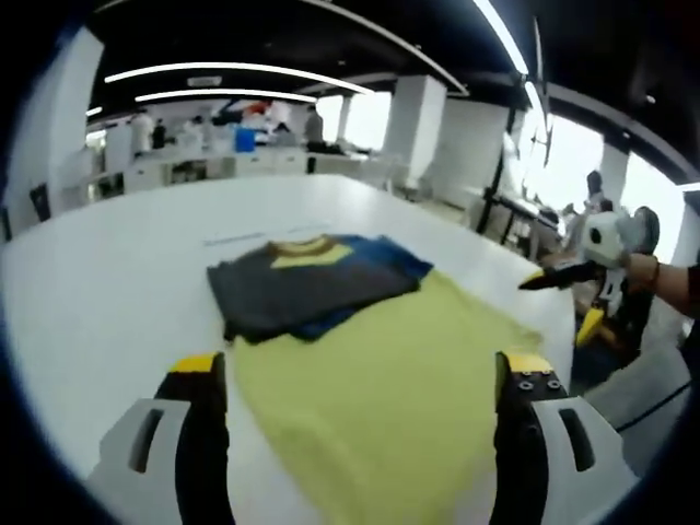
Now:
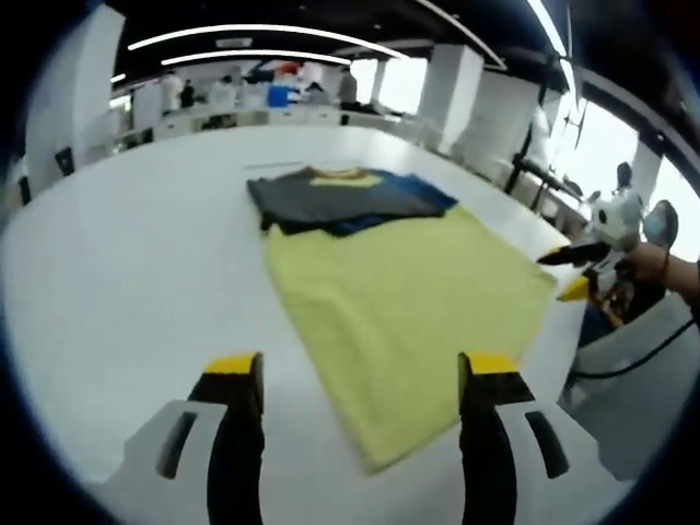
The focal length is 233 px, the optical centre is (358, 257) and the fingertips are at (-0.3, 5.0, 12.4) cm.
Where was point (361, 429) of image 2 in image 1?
out of view
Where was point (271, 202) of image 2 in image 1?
[233, 302]
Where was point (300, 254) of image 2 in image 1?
[268, 368]
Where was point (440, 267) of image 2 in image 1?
[419, 361]
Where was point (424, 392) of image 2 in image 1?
[417, 499]
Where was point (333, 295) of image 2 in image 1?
[308, 419]
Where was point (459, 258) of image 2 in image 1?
[439, 343]
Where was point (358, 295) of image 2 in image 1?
[334, 415]
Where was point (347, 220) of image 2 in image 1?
[315, 320]
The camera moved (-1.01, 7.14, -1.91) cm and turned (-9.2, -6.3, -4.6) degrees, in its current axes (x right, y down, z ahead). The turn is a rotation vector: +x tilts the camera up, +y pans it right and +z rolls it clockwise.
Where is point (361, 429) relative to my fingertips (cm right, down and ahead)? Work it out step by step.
Match in image 1: out of view, so can't triangulate
Estimated depth ≈ 11.4 cm
Right of the camera ≈ 0.2 cm
Down from the camera ≈ 10.5 cm
Offset = (right, down, depth) - fingertips = (0.2, 10.5, 11.4) - (-0.3, 5.0, 12.4) = (0.5, 5.5, -1.0) cm
Between the fingers? no
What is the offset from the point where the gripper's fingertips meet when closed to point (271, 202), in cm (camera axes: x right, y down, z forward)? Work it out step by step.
Match in image 1: (233, 302)
Lens distortion: too large to triangulate
Estimated depth ≈ 28.5 cm
Right of the camera ≈ -11.4 cm
Down from the camera ≈ -7.2 cm
Offset = (right, down, depth) - fingertips = (-11.4, -7.2, 28.5) - (-0.3, 5.0, 12.4) = (-11.1, -12.2, 16.1) cm
Between the fingers? no
